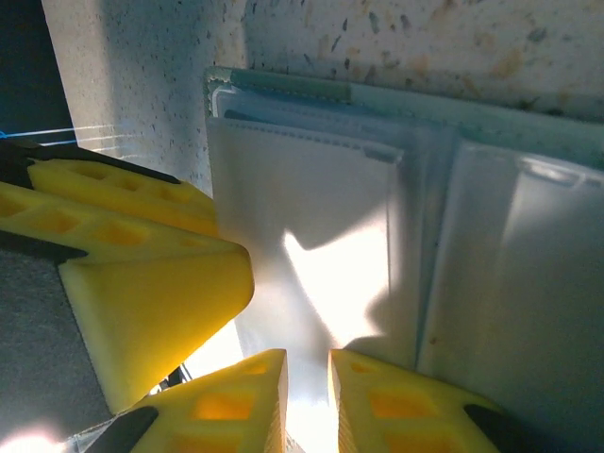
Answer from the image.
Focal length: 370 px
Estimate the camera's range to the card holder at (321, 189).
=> ~7.4 cm
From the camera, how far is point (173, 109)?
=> ~16.3 cm
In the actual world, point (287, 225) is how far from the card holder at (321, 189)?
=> ~1.6 cm
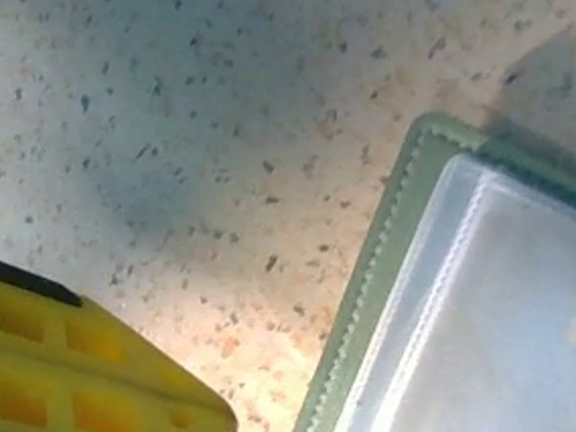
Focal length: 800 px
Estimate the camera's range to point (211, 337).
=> ~19.8 cm
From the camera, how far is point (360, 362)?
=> ~16.2 cm
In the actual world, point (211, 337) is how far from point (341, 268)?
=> ~4.2 cm
